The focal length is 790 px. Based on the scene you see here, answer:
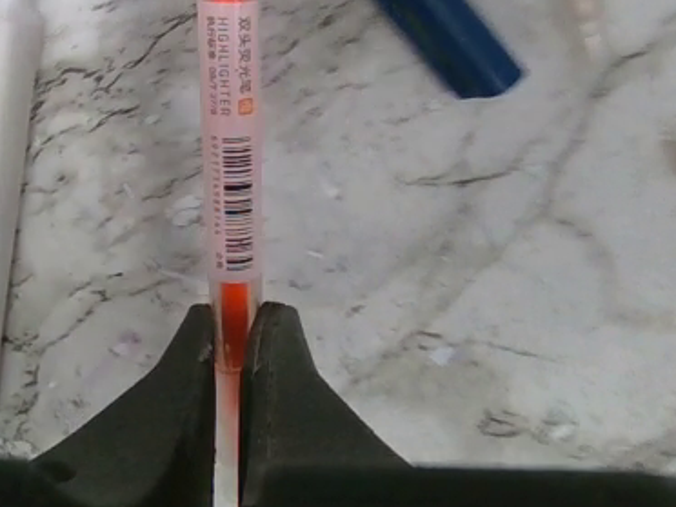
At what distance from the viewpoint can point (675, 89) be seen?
19.1cm

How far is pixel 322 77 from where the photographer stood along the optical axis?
6.53 inches

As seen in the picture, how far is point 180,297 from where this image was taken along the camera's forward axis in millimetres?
174

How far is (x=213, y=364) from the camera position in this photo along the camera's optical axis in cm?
11.3

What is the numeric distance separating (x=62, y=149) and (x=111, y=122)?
11 mm

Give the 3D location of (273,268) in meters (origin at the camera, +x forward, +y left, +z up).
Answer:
(0.178, 0.015, -0.003)

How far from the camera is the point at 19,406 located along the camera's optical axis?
0.172 metres

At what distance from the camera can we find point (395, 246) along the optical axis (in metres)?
0.184

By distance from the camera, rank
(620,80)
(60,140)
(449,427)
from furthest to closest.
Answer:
1. (449,427)
2. (620,80)
3. (60,140)

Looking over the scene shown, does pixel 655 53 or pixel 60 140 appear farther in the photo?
pixel 655 53

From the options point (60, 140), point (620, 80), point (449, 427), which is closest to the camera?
point (60, 140)

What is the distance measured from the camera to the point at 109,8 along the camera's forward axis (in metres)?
0.149

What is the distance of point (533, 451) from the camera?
0.714 ft

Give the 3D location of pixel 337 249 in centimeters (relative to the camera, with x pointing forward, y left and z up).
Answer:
(18.1, 0.1, 0.1)

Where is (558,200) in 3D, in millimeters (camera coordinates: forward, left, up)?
(193, -52, 13)

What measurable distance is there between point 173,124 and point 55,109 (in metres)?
0.024

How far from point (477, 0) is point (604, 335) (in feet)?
0.308

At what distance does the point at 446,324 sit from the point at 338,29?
3.00 inches

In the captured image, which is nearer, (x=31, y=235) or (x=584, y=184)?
(x=31, y=235)

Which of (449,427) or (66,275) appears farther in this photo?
(449,427)

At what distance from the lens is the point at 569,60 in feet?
0.592

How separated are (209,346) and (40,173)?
0.064 metres

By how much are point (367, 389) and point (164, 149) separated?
78mm
